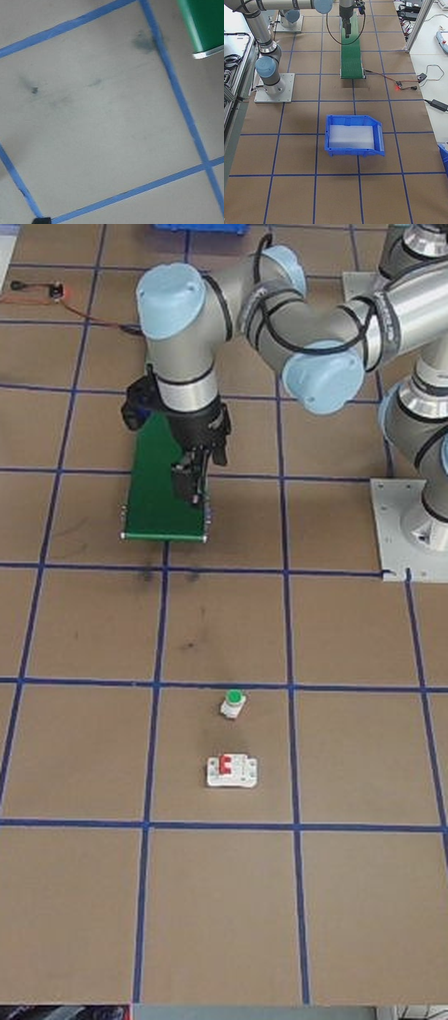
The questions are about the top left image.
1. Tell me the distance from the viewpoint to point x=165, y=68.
16.0in.
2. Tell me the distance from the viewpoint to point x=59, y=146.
17.5in.
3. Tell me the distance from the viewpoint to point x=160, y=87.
16.3in.
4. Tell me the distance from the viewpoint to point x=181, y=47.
15.7in.
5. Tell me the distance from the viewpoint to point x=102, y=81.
16.3in.
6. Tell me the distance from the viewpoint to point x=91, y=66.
16.1in.
